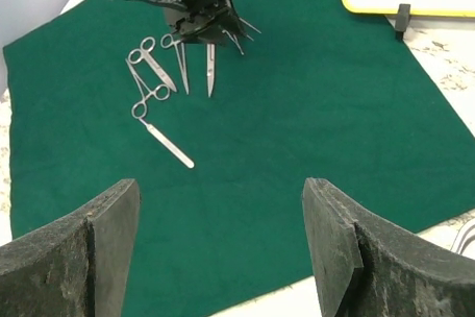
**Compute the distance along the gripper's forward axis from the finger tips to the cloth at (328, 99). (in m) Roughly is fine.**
0.26 m

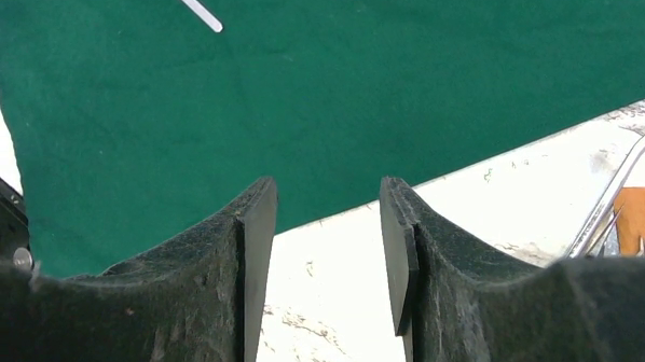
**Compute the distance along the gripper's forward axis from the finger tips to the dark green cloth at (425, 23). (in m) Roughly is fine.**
0.16 m

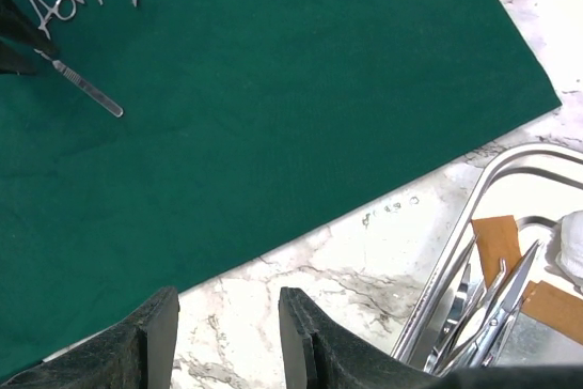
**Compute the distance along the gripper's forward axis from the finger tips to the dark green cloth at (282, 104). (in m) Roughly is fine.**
0.21 m

